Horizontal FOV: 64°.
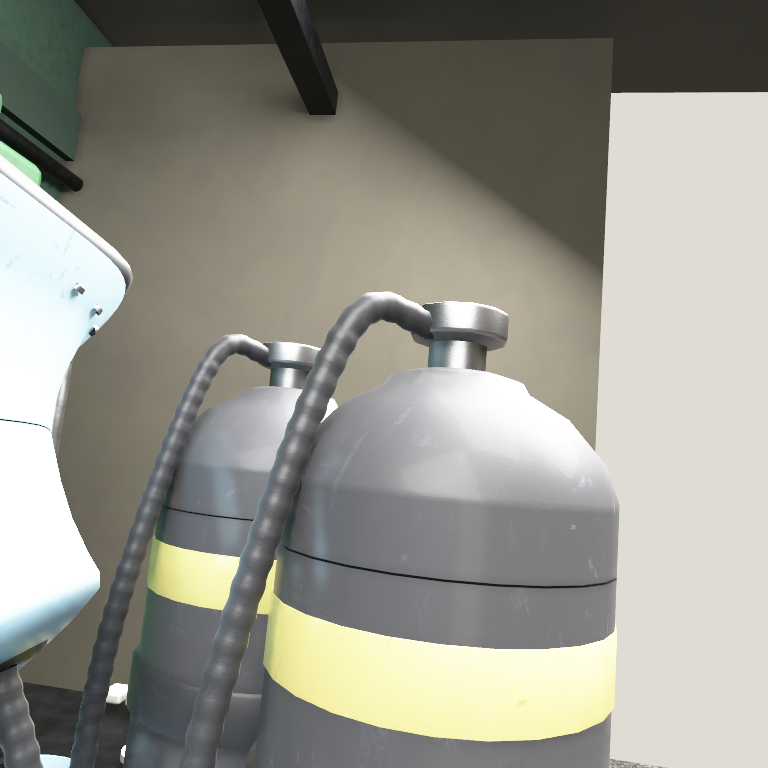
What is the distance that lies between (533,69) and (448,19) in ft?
2.07

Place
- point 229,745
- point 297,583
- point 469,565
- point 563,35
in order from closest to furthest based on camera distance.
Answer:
point 469,565, point 297,583, point 229,745, point 563,35

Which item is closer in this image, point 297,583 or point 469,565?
point 469,565

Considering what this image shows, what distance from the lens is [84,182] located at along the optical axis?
144.95 inches

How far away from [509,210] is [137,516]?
10.544 ft

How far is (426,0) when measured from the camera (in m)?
3.45

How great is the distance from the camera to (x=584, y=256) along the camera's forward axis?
10.457 feet

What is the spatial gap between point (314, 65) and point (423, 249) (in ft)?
3.48

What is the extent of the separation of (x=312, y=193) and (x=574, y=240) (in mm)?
1454

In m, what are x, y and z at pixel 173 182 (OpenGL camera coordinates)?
(-1.230, 1.178, -3.595)

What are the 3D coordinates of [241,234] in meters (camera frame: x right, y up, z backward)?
(-0.807, 0.847, -3.485)

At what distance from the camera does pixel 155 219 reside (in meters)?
3.58

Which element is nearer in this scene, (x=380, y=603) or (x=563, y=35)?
(x=380, y=603)

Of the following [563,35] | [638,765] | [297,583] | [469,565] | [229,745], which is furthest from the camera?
[563,35]

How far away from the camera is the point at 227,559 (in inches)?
12.62

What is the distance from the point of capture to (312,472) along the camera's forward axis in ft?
0.75

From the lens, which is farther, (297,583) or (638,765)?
(638,765)

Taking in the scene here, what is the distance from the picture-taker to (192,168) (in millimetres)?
3590

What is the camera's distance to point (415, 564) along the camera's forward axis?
0.20 meters

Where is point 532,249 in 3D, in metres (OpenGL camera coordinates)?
(0.780, 0.707, -3.232)

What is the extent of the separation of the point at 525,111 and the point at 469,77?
0.38 m

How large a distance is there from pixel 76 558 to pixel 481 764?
0.18 metres

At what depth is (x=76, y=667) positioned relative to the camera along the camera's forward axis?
3.27 m
